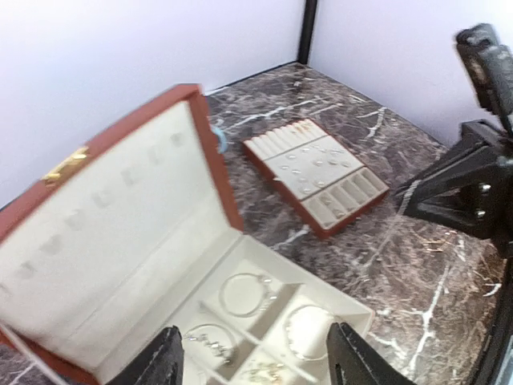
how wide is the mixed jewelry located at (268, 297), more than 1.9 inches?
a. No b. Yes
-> b
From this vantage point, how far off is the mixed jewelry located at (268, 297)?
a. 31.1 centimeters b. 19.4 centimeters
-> a
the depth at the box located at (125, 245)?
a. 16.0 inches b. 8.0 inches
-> b
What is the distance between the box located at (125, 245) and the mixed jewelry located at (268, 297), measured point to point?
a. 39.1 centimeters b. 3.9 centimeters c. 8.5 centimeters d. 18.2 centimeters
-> d
